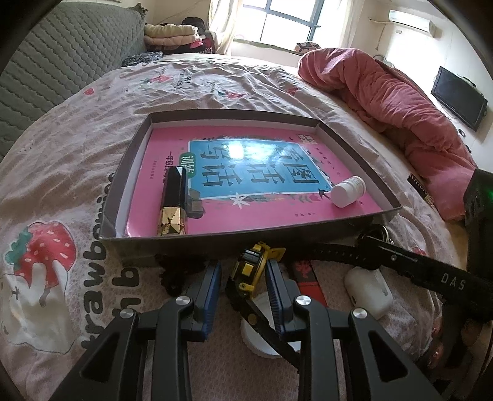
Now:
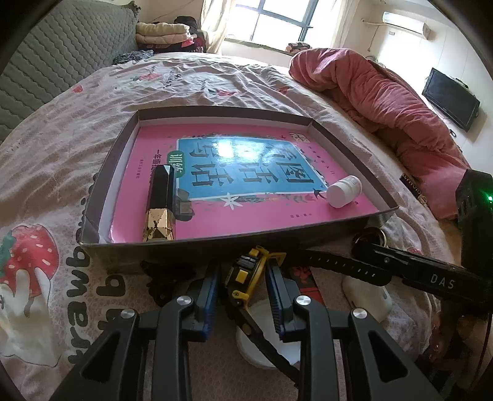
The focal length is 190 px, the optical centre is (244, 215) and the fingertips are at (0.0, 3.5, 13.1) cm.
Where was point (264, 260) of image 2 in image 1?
[266, 255]
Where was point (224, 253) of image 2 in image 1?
[231, 247]
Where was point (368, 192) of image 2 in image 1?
[373, 192]
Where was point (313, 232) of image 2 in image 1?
[316, 230]
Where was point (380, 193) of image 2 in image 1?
[384, 193]
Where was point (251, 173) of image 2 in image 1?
[259, 174]
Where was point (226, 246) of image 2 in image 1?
[234, 240]
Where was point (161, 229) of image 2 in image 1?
[174, 225]
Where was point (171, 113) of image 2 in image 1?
[182, 116]
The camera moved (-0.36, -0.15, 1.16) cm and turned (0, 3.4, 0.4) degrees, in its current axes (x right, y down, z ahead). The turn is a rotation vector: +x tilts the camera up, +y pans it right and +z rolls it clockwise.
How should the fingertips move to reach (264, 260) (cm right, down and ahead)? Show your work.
Same point in image 1: (266, 255)
Lens distortion: small
Corrected for the turn = (266, 255) rotated by (0, -3.4, -0.4) degrees = (255, 255)
Parallax in x = 255 - 264 = -9 px, too small to triangulate
Estimated depth: about 11.5 cm
Right of the camera = (x - centre x) * depth / focal length = (264 - 244) * 11.5 / 190 = 1.2 cm
Down from the camera = (y - centre y) * depth / focal length = (260 - 215) * 11.5 / 190 = 2.7 cm
From the fingertips = (right, down, depth) - fingertips = (1.2, 2.7, 11.5) - (0.0, 3.5, 13.1) = (1.2, -0.8, -1.6) cm
Is that point where the fingertips would close? maybe
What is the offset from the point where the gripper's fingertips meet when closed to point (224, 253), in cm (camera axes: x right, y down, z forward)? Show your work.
Same point in image 1: (231, 247)
Lens distortion: small
Corrected for the turn = (231, 247) rotated by (0, -3.4, -0.4) degrees = (220, 247)
Parallax in y = 247 - 253 = -6 px, too small to triangulate
Estimated depth: about 11.9 cm
Right of the camera = (x - centre x) * depth / focal length = (224 - 244) * 11.9 / 190 = -1.3 cm
Down from the camera = (y - centre y) * depth / focal length = (253 - 215) * 11.9 / 190 = 2.4 cm
From the fingertips = (right, down, depth) - fingertips = (-1.3, 2.4, 11.9) - (0.0, 3.5, 13.1) = (-1.3, -1.1, -1.2) cm
Is that point where the fingertips would close? maybe
